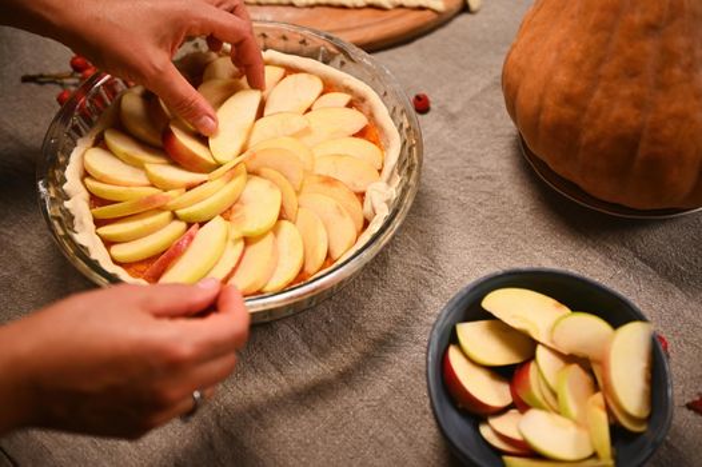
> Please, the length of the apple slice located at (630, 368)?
approximately 2.2 inches
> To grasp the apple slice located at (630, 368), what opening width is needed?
approximately 1.1 inches
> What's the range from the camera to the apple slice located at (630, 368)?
approximately 22.2 inches
